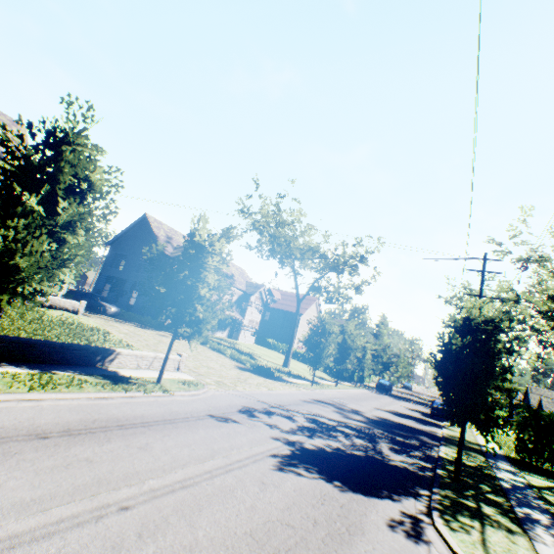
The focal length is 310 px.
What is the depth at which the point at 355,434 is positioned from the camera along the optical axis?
1419 centimetres

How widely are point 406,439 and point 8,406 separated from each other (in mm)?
16373

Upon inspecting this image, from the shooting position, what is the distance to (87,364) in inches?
493

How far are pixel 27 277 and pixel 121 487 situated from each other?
17.8 ft

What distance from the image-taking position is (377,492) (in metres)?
8.28

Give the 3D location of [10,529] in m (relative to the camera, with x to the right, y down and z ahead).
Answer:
(-3.24, 3.06, 3.88)

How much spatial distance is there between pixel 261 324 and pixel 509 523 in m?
50.5

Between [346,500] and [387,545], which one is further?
[346,500]

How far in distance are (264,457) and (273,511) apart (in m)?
2.53

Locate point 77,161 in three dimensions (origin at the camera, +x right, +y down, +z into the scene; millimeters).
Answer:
(-5224, -3036, 8050)

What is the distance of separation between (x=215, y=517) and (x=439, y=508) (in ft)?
20.2

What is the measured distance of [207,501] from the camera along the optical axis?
5639mm

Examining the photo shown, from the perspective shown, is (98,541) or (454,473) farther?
(454,473)

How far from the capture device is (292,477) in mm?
7670

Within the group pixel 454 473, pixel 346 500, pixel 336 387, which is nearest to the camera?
pixel 346 500

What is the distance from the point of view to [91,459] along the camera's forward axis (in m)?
5.93

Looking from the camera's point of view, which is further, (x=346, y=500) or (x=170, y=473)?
(x=346, y=500)

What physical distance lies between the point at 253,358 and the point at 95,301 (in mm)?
15678

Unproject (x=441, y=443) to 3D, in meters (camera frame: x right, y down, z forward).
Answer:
(8.81, 8.92, 17.18)

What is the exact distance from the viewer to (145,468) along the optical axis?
20.2ft

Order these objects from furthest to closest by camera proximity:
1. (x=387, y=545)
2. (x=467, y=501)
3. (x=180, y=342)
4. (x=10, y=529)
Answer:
(x=180, y=342), (x=467, y=501), (x=387, y=545), (x=10, y=529)

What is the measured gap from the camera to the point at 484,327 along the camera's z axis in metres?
11.4

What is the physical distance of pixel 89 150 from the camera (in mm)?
8533
